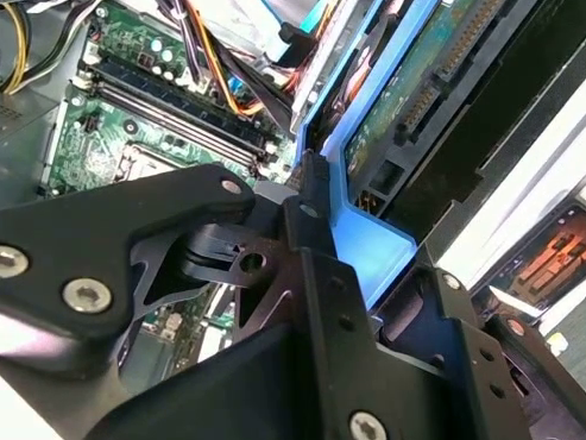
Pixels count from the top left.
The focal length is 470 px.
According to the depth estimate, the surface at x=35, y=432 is 6.2 cm from the camera.
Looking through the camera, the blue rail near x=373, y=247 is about 12.7 cm away.
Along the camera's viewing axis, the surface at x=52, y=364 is 6.5 cm out.
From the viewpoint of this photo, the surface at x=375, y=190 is 13.5 cm away.
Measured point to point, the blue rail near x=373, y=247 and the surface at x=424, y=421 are 5.7 cm apart.
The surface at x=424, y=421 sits 7.6 cm from the camera.
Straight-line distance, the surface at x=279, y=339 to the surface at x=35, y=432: 3.7 cm.
